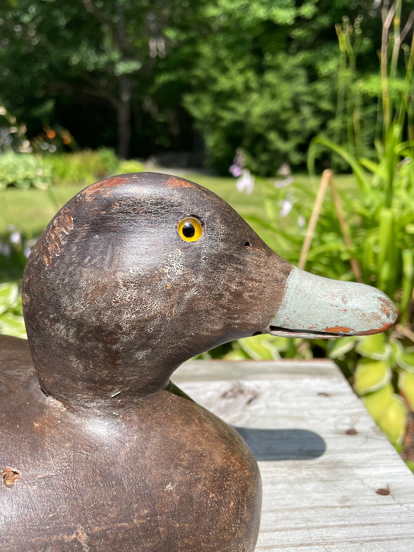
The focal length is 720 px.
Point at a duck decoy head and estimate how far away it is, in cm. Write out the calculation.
Location: (166, 288)
Opposite edges: (22, 291), (387, 297)
Span in the image = √((387 − 22)² + (297 − 291)²) = 365 px
Actual span ≈ 12.5 cm
Distance = focal length × actual span ÷ span in the image = 720 × 12.5 ÷ 365 = 24.7 cm
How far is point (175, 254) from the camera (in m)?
0.24
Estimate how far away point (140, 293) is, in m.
0.24
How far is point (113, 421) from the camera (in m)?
0.26
